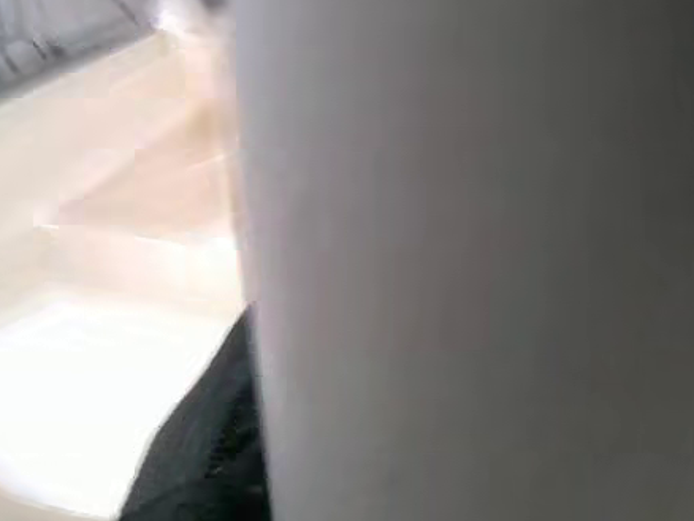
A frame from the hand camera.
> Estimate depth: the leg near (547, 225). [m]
It's roughly 0.046 m from the lens.
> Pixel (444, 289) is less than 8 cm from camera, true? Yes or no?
yes
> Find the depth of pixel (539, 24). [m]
Pixel (539, 24) sits about 0.039 m away.
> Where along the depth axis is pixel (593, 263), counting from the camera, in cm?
4.7 cm.
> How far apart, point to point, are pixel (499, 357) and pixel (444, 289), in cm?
That's roughly 0.8 cm.
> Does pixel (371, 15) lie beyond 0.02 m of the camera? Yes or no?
yes
